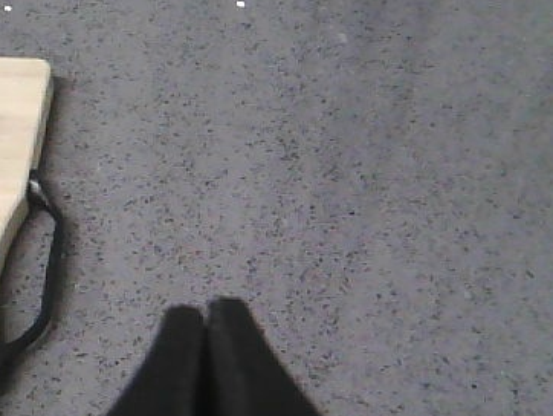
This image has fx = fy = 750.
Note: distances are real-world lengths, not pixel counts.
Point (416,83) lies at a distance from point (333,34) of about 6.4 cm.
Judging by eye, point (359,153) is 41.6 cm from the camera.
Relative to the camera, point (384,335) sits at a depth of 34.8 cm.
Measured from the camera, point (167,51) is 45.5 cm away.
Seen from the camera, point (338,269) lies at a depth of 36.7 cm.
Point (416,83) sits 45.7 cm from the camera.
